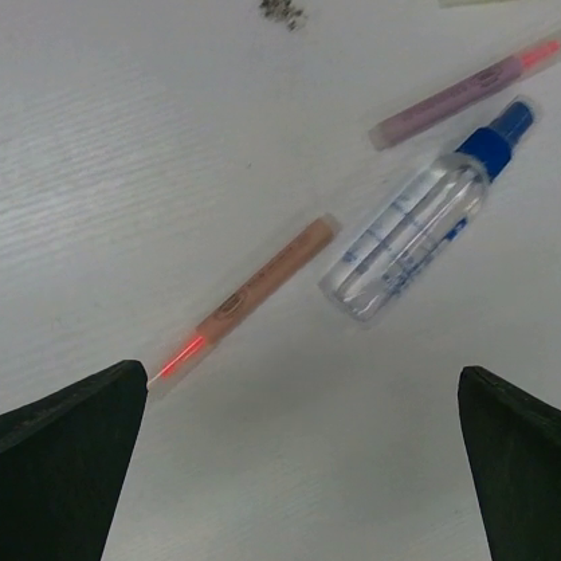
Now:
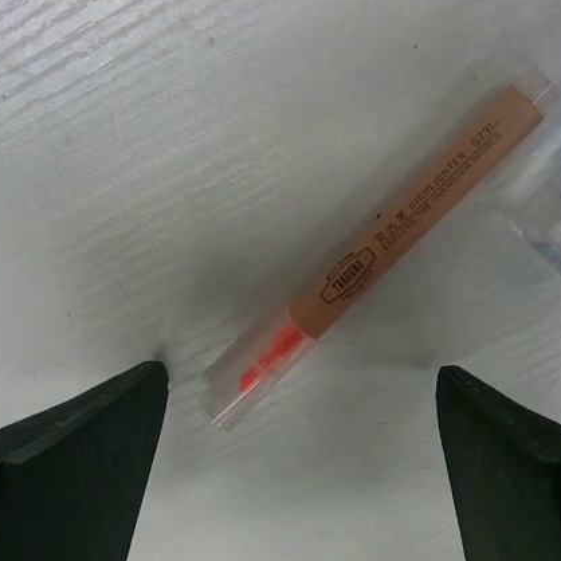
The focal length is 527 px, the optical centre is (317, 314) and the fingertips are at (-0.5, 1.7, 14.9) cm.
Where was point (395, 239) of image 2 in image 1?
[257, 287]
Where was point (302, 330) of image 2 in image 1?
[204, 338]
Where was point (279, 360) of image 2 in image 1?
[188, 360]
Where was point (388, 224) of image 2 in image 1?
[253, 280]
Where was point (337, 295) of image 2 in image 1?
[225, 316]
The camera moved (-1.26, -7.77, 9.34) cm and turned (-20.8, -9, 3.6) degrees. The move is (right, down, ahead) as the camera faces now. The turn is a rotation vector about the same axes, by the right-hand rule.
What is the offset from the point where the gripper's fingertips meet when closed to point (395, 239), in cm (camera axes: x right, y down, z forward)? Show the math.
In image 1: (257, 287)
Lens distortion: small
Without the rotation = (257, 287) rotated by (20.8, 9, -3.6) degrees = (331, 84)
Disparity in y = 84 - 239 = -155 px
Pixels from centre = 84 - 314 = -230 px
Depth = (focal length * move down - pixels from centre * move ahead) / disparity = (527 * (-7.77) - (-230) * 9.34) / (-155) = (-4094.79 - (-2148.2)) / (-155) = -1946.59 / (-155) = 12.6 cm
Right of the camera = (x - centre x) * depth / focal length = (395 - 317) * 12.6 / 527 = 1.9 cm
Down from the camera = (y - centre y) * depth / focal length = (239 - 314) * 12.6 / 527 = -1.8 cm
Offset = (right, down, depth) - fingertips = (1.9, -1.8, 12.6) - (-0.5, 1.7, 14.9) = (2.4, -3.5, -2.3) cm
Between the fingers? no
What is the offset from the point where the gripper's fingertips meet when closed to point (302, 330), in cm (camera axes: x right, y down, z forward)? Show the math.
In image 1: (204, 338)
Lens distortion: small
Without the rotation = (204, 338) rotated by (20.8, 9, -3.6) degrees = (281, 147)
Disparity in y = 147 - 330 = -183 px
Pixels from centre = 147 - 314 = -167 px
Depth = (focal length * move down - pixels from centre * move ahead) / disparity = (527 * (-7.77) - (-167) * 9.34) / (-183) = (-4094.79 - (-1559.78)) / (-183) = -2535.01 / (-183) = 13.9 cm
Right of the camera = (x - centre x) * depth / focal length = (302 - 317) * 13.9 / 527 = -0.4 cm
Down from the camera = (y - centre y) * depth / focal length = (330 - 314) * 13.9 / 527 = 0.4 cm
Offset = (right, down, depth) - fingertips = (-0.4, 0.4, 13.9) - (-0.5, 1.7, 14.9) = (0.1, -1.3, -1.0) cm
Between the fingers? maybe
